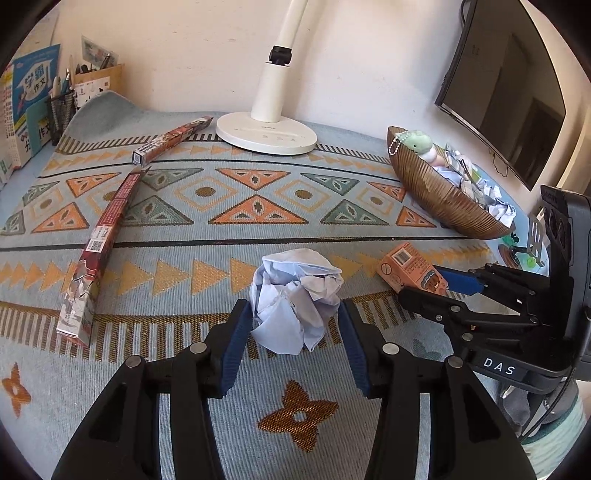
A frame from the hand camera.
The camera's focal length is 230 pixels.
The depth of the patterned mat at (258, 229) is 7.2 inches.
The actual distance between the patterned mat at (258, 229) and the crumpled paper ball at (295, 299) is close to 3.5 inches.
The actual distance between the spot at (317, 400) and the spot at (454, 168) is close to 10.6 inches.
distance from the spot at (449, 133) to the spot at (242, 243) is roughly 26.3 inches
The segment joining the spot at (239, 113) and the spot at (252, 263) has a length of 11.8 inches.
Looking at the spot at (454, 168) and the crumpled paper ball at (295, 299), the camera sits closer to the crumpled paper ball at (295, 299).
From where the picture was taken, the spot at (317, 400) is about 4.1 inches away.
The estimated depth of the spot at (242, 243) from the camera is 6.6 inches.
